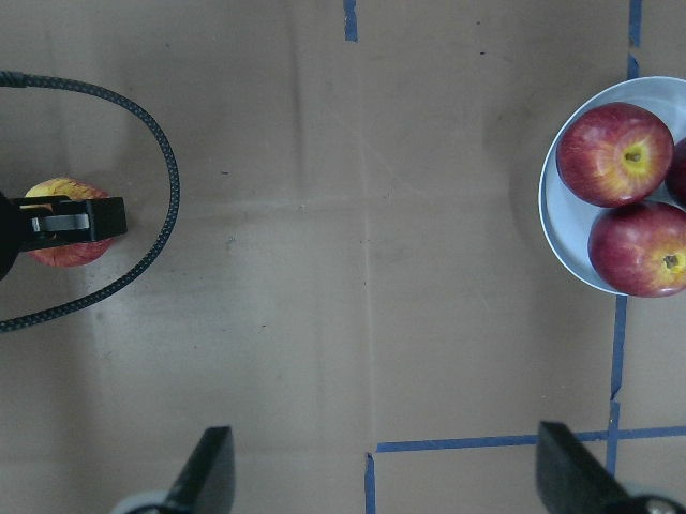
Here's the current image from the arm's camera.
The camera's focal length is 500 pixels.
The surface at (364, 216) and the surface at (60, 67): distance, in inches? around 11.1 inches
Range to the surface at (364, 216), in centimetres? around 43.8 centimetres
